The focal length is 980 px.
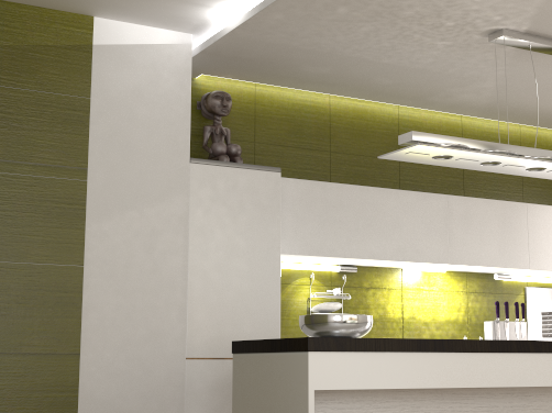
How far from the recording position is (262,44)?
16.5ft

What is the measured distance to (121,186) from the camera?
15.9 feet

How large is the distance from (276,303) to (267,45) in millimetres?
1355

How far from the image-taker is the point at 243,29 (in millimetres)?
4809

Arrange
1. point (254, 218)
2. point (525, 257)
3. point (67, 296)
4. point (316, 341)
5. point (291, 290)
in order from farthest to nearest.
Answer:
point (525, 257) > point (291, 290) > point (254, 218) > point (67, 296) > point (316, 341)

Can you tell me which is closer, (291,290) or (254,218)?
(254,218)

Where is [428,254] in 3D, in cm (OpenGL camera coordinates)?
(91, -29, -584)

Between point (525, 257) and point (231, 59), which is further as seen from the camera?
point (525, 257)

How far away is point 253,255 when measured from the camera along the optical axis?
514 centimetres

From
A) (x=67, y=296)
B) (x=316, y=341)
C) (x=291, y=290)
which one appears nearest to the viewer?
(x=316, y=341)

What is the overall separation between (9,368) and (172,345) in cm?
79

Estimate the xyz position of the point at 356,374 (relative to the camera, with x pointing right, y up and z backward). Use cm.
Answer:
(31, -64, -375)

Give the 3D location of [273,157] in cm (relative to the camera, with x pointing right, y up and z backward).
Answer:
(-2, 29, -581)

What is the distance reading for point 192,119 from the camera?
560cm

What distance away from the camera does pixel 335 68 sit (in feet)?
17.9

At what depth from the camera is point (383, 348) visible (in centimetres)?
382

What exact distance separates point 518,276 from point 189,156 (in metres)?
2.68

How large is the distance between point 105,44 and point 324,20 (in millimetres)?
1121

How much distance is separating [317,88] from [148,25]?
4.05ft

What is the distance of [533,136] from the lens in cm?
685

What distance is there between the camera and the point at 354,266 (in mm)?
5949

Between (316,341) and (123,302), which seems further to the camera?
(123,302)

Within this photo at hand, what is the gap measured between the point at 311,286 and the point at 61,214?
1.74 metres
